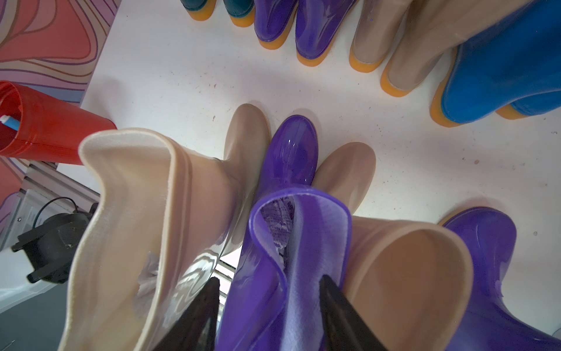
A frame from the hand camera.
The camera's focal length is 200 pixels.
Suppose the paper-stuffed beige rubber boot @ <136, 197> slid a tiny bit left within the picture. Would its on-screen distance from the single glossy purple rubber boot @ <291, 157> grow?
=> yes
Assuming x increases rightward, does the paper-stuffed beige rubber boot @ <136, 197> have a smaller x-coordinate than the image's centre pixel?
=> yes
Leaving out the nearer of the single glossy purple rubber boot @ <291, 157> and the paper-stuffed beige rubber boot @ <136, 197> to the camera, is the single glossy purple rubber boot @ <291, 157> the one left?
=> yes
